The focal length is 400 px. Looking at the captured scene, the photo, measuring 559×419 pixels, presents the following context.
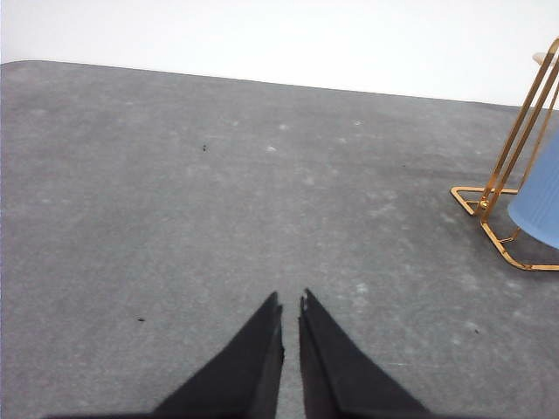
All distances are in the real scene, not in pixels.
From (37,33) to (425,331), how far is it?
72.1 centimetres

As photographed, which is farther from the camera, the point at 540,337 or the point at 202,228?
the point at 202,228

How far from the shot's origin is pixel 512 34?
667 millimetres

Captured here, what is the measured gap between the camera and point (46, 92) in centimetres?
54.3

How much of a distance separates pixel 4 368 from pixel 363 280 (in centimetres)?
22.9

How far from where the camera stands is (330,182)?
1.396ft

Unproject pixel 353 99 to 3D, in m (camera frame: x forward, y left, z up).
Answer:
(0.675, -0.106, 0.186)

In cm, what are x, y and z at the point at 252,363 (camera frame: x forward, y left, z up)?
(8.4, 0.8, -3.3)

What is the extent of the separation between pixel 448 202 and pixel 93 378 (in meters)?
0.352

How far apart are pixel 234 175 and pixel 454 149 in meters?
0.311

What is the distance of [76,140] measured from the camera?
1.429 feet

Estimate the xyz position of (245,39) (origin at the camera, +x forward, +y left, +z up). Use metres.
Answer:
(0.658, 0.074, 0.280)

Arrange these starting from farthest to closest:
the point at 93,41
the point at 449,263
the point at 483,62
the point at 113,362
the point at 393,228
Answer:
the point at 483,62, the point at 93,41, the point at 393,228, the point at 449,263, the point at 113,362

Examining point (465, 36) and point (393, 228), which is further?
point (465, 36)

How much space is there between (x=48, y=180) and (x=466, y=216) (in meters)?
0.400

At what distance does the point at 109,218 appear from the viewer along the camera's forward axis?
32.8cm

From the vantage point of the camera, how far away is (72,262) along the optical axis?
28.2 cm

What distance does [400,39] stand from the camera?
667mm

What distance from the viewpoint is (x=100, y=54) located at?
0.662 metres

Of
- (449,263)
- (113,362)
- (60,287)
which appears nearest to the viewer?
(113,362)

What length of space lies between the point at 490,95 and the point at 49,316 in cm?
75.4

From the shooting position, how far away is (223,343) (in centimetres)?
24.0
